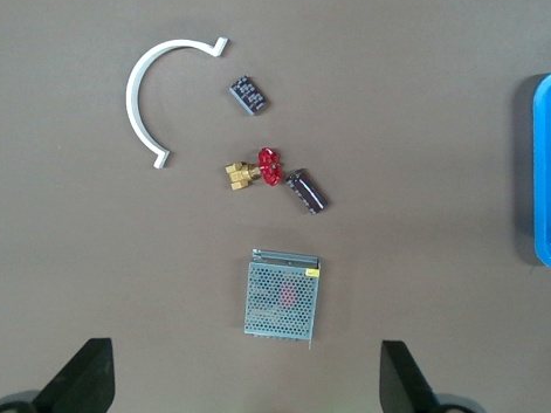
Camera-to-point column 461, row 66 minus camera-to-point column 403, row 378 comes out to 47 cm.
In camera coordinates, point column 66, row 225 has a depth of 69 cm.
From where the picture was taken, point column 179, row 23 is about 61 cm away.
